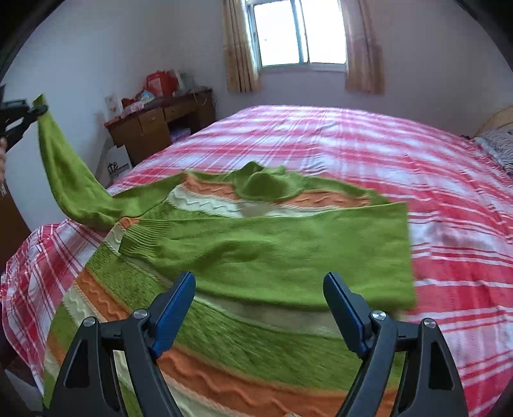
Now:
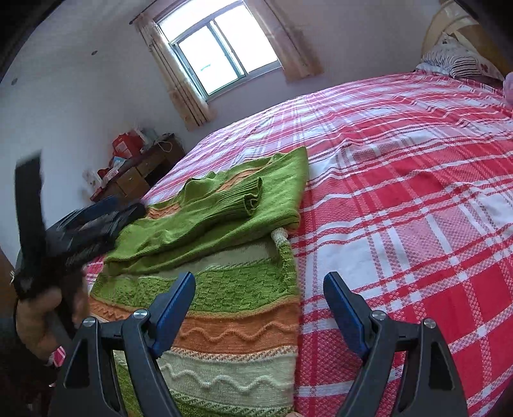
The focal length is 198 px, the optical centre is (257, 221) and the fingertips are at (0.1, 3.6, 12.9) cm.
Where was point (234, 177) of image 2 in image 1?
[320, 194]
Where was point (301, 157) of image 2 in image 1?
[404, 215]
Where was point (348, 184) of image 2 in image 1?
[440, 271]
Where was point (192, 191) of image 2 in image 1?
[262, 185]
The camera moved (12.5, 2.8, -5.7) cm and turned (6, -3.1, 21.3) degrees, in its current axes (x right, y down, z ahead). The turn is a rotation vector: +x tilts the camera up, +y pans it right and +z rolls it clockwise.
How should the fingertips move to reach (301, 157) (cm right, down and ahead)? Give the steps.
In image 1: (404, 215)
Lens distortion: too large to triangulate
Estimated depth: about 24.6 cm
Right of the camera: about 5.8 cm
Down from the camera: about -8.4 cm
Offset = (right, down, depth) - fingertips = (5.8, -8.4, 24.6) - (0.1, 3.6, 12.9) = (5.7, -12.0, 11.7) cm
If I closed now, would that point be between the fingertips? no
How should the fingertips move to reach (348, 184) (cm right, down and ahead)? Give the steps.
In image 1: (440, 271)
Lens distortion: too large to triangulate
Estimated depth: about 18.2 cm
Right of the camera: about 9.2 cm
Down from the camera: about -3.7 cm
Offset = (right, down, depth) - fingertips = (9.2, -3.7, 18.2) - (0.1, 3.6, 12.9) = (9.1, -7.3, 5.3) cm
If I closed now, would that point be between the fingertips? no
